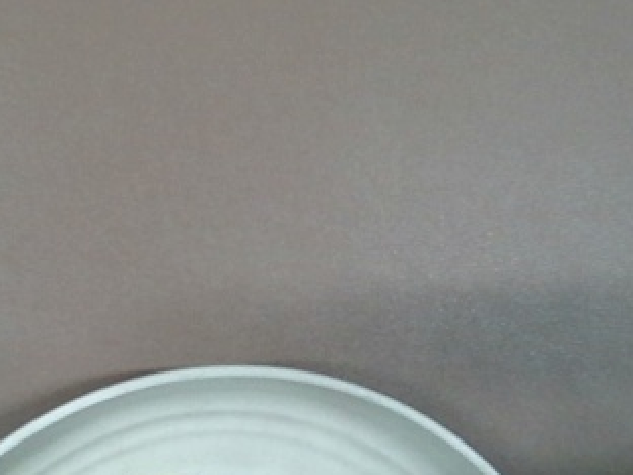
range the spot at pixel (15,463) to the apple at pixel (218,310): can't see any apple
the spot at pixel (116,128) to the spot at pixel (577,313) straight line: 0.148 metres
